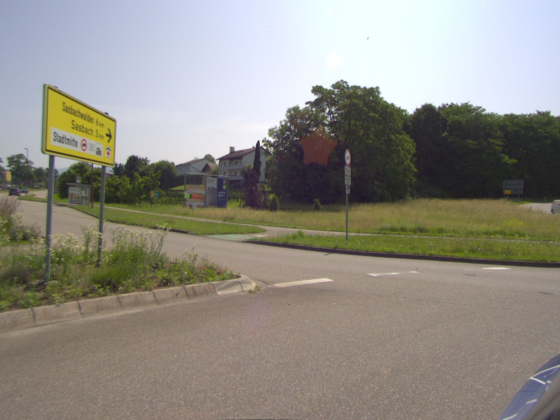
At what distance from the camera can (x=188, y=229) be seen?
15630 millimetres

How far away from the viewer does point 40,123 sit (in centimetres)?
497

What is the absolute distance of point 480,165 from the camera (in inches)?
3207

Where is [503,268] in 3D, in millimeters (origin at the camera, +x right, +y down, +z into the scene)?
(5660, 1437, 9147)

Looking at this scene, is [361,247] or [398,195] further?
[398,195]

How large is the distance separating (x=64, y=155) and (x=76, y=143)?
1.18ft

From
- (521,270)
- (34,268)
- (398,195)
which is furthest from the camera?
(398,195)

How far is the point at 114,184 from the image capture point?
50567mm

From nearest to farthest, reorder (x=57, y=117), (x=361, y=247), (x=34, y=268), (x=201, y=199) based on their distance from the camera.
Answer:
(x=57, y=117) < (x=34, y=268) < (x=361, y=247) < (x=201, y=199)

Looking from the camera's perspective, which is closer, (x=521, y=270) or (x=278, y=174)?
(x=521, y=270)

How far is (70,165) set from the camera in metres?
67.3

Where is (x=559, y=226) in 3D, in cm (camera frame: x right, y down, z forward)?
(1713, 98, 2231)

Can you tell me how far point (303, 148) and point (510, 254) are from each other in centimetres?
4542

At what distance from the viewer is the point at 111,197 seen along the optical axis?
1955 inches

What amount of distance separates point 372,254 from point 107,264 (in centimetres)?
793

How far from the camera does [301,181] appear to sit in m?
55.8

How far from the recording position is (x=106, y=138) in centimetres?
692

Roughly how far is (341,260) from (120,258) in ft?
18.2

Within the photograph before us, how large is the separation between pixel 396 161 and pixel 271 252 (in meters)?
54.0

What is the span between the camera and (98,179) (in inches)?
2201

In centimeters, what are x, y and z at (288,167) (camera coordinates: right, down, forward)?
(136, -661, 5604)

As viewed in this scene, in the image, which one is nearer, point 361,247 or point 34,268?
point 34,268

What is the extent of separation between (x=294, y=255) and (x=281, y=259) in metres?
0.96
